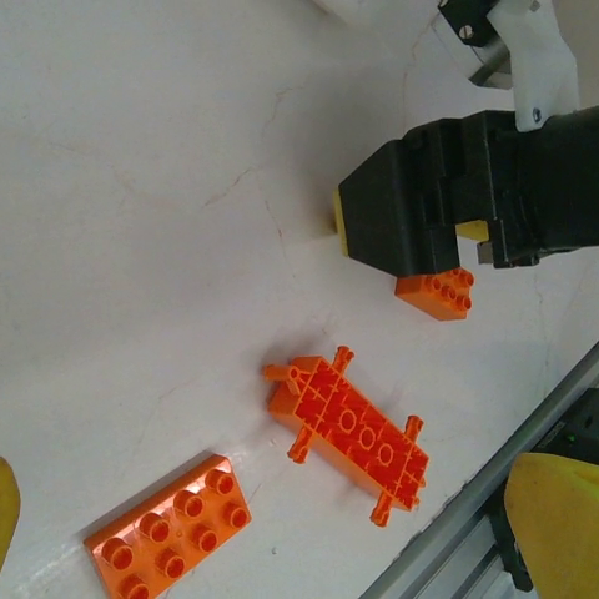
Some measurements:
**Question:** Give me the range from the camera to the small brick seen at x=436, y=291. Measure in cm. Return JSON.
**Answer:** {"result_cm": 28.6}

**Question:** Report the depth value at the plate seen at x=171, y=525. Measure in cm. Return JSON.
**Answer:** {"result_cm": 18.8}

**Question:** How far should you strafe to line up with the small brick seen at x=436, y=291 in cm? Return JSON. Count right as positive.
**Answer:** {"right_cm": 10.4}

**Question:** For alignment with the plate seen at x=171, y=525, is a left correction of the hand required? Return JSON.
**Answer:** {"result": true}

